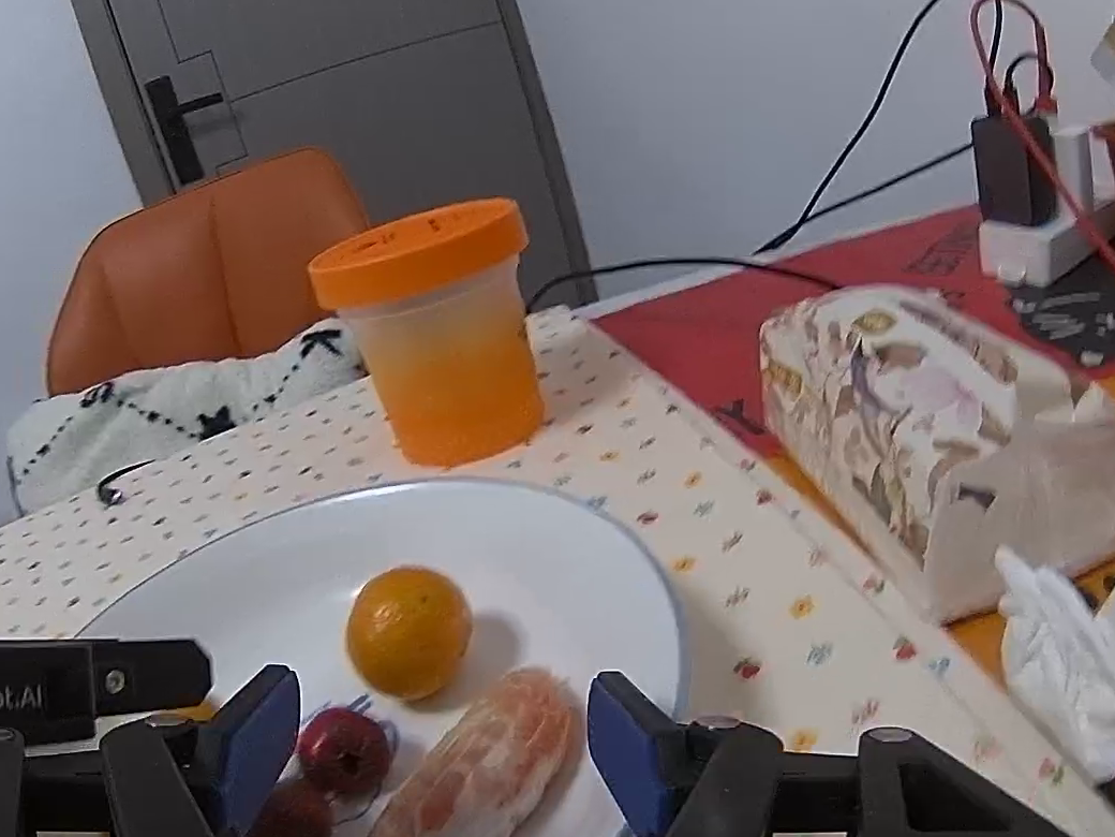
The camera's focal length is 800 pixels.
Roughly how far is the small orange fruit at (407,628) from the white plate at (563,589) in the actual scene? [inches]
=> 1.9 in
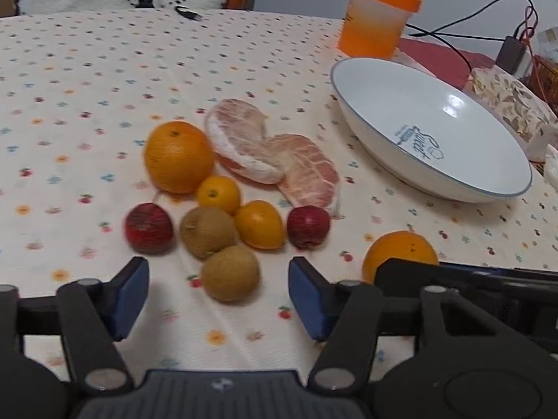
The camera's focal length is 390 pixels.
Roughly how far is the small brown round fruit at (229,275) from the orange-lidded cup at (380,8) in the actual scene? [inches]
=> 16.1 in
